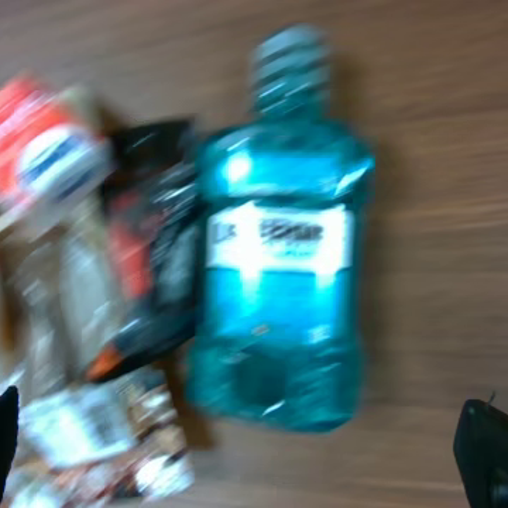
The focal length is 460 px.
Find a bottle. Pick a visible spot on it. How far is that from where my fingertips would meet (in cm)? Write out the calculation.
Where the fingertips would meet: at (234, 420), depth: about 9.5 cm
Bottle: at (285, 164), depth: about 19.2 cm
Forward = object depth - fingertip depth = 19.2 - 9.5 = 9.7 cm
Right of the fingertips: about 2.1 cm
Down from the fingertips: about -7.2 cm
Distance = sqrt(forward^2 + right^2 + down^2) = sqrt(9.7^2 + 2.1^2 + (-7.2)^2) = 12.3 cm
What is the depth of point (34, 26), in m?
0.276
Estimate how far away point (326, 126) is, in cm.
19.7
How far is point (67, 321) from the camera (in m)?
0.249
